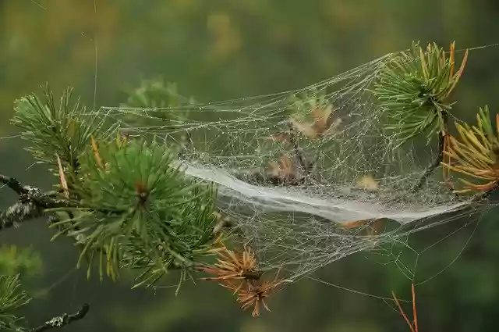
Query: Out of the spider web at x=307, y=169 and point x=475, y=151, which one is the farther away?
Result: The spider web at x=307, y=169.
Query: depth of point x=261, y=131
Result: 17.3 in.
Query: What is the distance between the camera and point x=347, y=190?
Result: 15.9 in.
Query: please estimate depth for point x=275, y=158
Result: 16.1 in.
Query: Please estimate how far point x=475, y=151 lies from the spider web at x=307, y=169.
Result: 5.2 in.
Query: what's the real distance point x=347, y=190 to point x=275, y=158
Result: 1.6 in.
